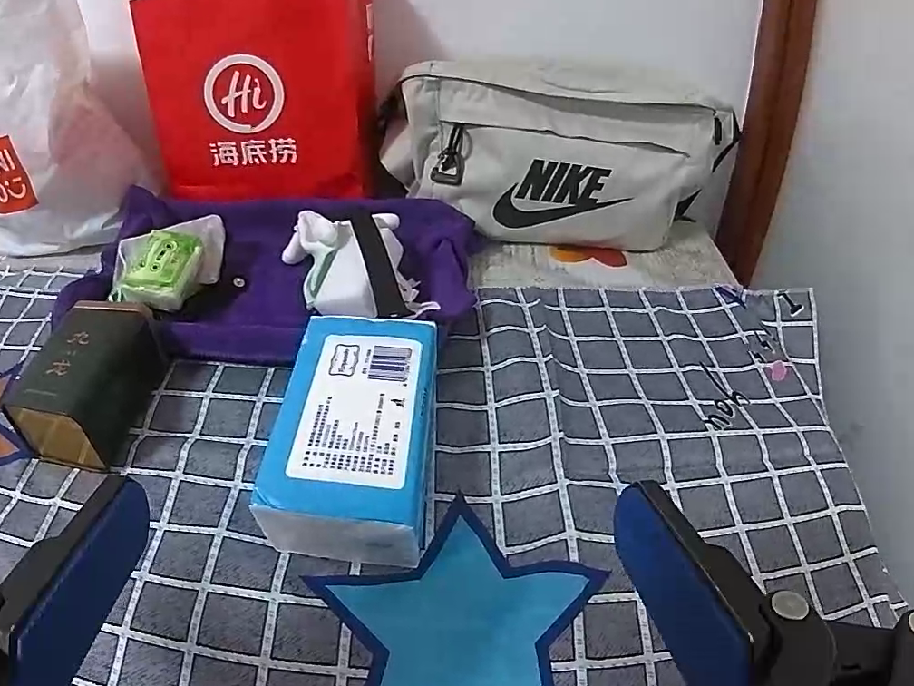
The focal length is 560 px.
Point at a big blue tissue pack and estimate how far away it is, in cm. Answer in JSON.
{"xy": [343, 485], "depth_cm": 28.6}
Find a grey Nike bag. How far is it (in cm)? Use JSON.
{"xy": [539, 149], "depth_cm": 50.8}
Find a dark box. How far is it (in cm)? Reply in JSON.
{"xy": [86, 387], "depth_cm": 34.0}
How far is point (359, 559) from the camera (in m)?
0.303
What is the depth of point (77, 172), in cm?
51.6
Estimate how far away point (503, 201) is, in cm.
53.7
